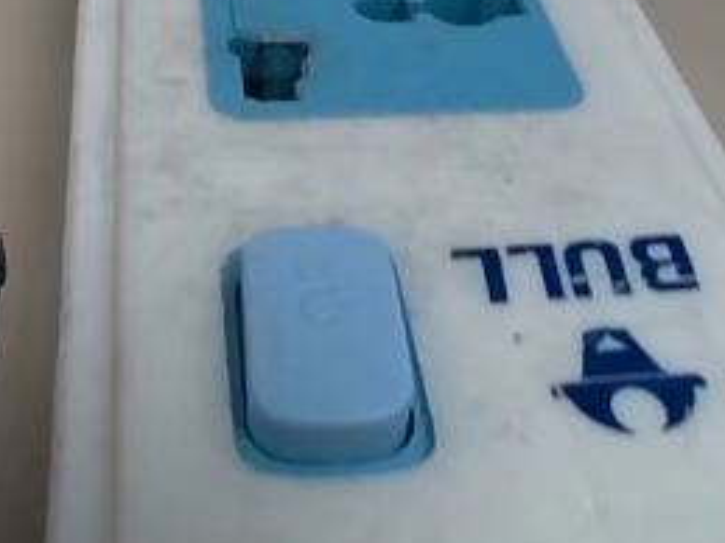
[request] Can I get the width of the switch near (331, 390)?
[reply] 0.4 in
[request] Compute the depth of the power strip near (482, 466) in camera coordinates.
(A) 1.9 in
(B) 2.8 in
[reply] B
